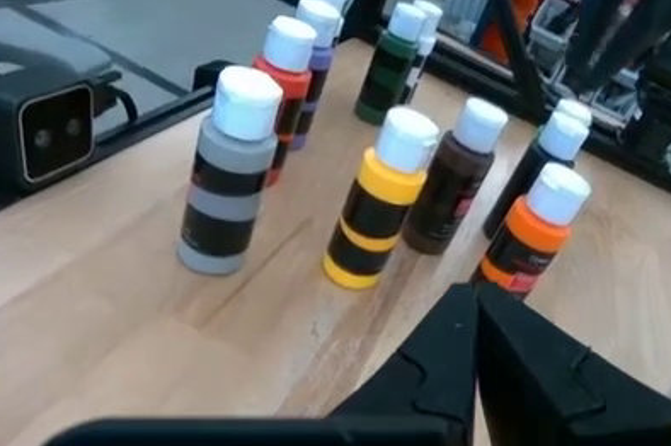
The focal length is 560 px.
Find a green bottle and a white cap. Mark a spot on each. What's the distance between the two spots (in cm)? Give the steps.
Green bottle: pixel (399, 45), depth ≈ 44.5 cm
White cap: pixel (247, 89), depth ≈ 22.8 cm
Offset in the image plane ≈ 10.0 cm
Depth offset = 44.5 - 22.8 = 21.7 cm
Total distance = √(offset in the image plane² + depth offset²) = √(10.0² + 21.7²) = 23.9 cm
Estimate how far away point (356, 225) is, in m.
0.28
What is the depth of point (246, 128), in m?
0.23
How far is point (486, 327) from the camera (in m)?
0.09
